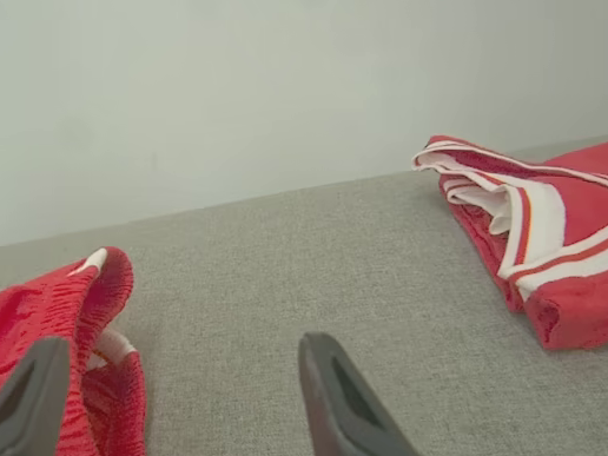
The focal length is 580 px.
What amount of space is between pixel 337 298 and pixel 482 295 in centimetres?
6.5

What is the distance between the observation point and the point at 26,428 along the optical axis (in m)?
0.08

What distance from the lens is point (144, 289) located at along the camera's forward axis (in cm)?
32.5

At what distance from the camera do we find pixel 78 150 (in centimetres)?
58.9

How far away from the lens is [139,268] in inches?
13.95

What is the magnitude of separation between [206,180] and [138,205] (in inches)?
3.11

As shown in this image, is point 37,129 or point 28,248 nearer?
point 28,248

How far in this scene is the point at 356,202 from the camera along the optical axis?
16.18 inches

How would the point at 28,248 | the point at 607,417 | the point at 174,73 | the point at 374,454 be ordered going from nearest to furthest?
1. the point at 374,454
2. the point at 607,417
3. the point at 28,248
4. the point at 174,73

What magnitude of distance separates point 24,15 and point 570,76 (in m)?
0.51

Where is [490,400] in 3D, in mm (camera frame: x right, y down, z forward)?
(69, 64, 220)

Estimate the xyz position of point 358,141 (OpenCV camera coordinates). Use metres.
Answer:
(0.051, -0.083, 0.613)

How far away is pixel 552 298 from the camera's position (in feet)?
0.76

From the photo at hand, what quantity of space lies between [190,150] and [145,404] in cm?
40.3

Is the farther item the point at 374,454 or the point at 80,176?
the point at 80,176

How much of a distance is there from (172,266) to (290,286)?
0.08 meters

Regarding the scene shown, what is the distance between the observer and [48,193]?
1.973ft

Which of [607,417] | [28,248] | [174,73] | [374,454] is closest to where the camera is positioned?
[374,454]

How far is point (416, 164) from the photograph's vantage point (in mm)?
380

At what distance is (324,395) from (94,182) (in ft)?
1.84

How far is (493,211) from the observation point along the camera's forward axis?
1.042 feet

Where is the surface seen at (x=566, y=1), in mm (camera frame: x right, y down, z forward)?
(223, -192, 581)

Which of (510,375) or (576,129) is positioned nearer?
(510,375)
